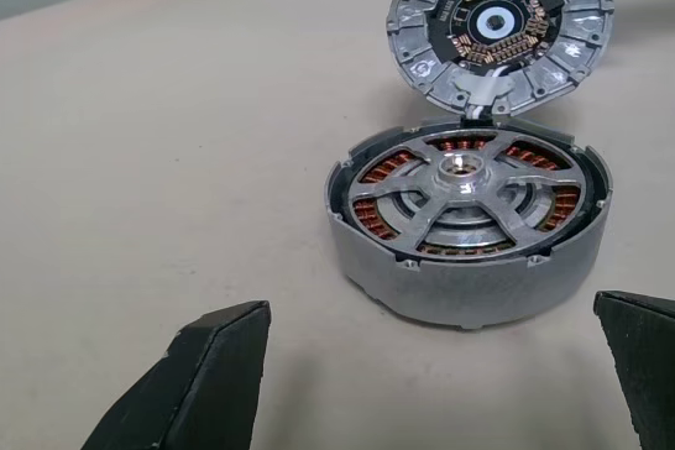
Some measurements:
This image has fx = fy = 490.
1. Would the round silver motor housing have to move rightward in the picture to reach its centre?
no
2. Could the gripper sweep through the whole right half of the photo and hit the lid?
yes
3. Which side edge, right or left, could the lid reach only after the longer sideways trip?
left
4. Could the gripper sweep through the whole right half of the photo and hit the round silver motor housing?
yes
